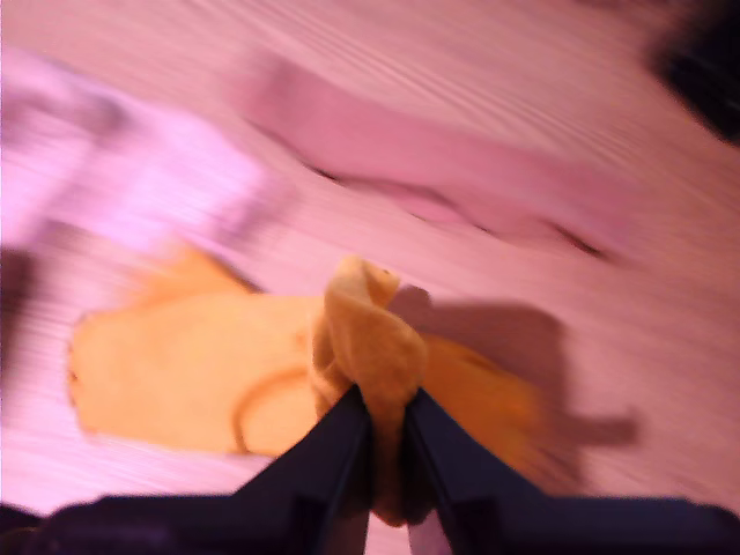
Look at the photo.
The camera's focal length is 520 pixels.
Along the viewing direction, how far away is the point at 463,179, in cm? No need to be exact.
Close to 33 cm.

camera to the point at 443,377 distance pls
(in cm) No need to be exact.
The point at 443,377 sits about 27 cm away.

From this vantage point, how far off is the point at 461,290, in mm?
309 mm from the camera.

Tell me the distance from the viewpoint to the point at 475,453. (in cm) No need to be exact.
I'd estimate 9 cm.

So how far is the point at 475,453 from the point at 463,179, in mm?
255 mm or so.

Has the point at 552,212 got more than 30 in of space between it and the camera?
no

